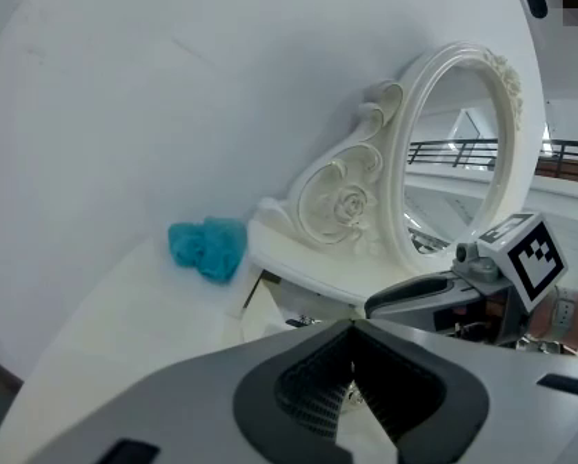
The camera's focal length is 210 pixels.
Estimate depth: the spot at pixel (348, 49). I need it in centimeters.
approx. 29.0 cm
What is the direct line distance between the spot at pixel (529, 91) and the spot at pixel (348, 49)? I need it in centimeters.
approx. 73.1 cm
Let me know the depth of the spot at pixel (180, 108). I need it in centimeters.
approx. 27.9 cm
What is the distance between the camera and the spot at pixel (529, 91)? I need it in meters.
approx. 0.320 m
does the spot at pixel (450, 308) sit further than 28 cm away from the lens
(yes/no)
no
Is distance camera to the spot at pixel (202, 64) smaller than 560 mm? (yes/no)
yes
